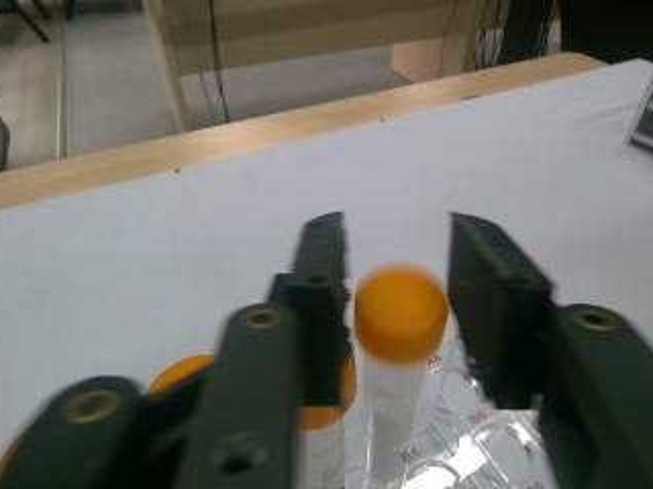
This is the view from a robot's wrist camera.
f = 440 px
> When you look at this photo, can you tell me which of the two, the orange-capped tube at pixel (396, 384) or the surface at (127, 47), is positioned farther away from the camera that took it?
the surface at (127, 47)
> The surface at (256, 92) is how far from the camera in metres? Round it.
2.2 m
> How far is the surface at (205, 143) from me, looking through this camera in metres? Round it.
0.5 m
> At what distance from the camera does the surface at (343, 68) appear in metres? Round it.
2.4 m
